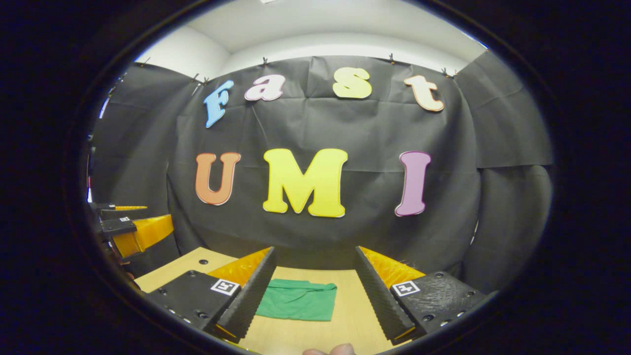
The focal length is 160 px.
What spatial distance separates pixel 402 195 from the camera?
1.885 ft

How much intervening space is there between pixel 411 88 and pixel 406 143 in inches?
15.92

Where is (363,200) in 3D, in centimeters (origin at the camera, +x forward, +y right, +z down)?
(60.1, 18.6, 8.6)

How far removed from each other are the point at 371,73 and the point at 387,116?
1.138 feet

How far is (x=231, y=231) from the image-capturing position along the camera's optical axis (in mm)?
643

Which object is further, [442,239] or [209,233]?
[209,233]

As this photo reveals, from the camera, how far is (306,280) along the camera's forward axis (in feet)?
1.90

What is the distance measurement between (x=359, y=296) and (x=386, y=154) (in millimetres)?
678

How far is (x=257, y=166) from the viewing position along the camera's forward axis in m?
0.66

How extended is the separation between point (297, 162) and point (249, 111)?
410mm

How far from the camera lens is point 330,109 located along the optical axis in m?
0.65

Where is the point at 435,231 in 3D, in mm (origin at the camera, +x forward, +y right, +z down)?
(563, 576, 276)

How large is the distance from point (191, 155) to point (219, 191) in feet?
1.14

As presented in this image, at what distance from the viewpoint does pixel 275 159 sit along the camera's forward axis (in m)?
0.65

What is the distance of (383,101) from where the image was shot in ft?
2.04

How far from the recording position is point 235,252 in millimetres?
657

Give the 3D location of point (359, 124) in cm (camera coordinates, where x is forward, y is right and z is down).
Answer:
(63.2, 18.7, -28.1)

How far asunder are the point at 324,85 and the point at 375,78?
0.966 feet

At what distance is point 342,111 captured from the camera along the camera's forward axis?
645 millimetres
